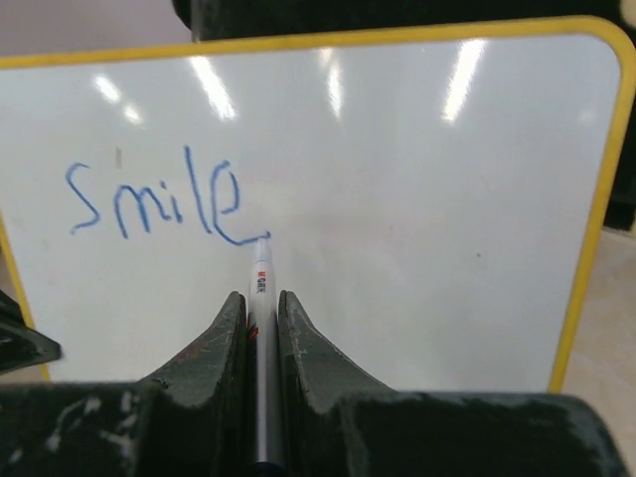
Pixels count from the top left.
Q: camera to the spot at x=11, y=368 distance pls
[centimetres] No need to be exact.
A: 29 centimetres
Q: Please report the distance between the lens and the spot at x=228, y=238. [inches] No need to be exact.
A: 10 inches
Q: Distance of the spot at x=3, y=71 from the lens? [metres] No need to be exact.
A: 0.23 metres
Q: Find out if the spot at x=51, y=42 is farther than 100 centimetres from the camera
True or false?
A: False
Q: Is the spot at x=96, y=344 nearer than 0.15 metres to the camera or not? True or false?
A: False
